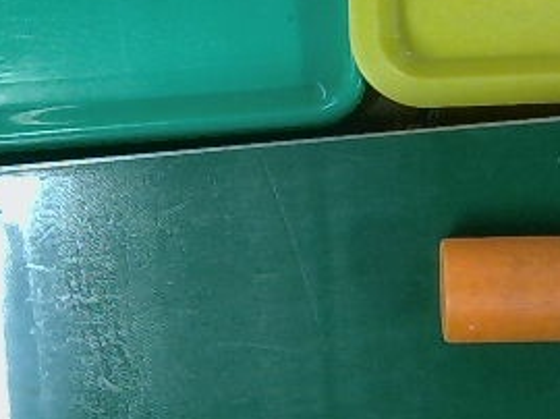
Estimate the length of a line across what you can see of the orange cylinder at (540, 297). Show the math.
Physical size ≈ 4.5 cm
Endpoints: (540, 237), (540, 341)
Apparent size = 341 − 237 = 104 px
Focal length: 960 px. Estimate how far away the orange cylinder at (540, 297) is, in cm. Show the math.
Distance from the camera = focal length × physical size / apparent size = 960 × 4.5 / 104 = 41.5 cm
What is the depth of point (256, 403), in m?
0.449
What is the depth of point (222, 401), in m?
0.449
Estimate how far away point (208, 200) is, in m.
0.437
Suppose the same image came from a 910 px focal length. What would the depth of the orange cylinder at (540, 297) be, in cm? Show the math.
Distance from the camera = focal length × physical size / apparent size = 910 × 4.5 / 104 = 39.4 cm
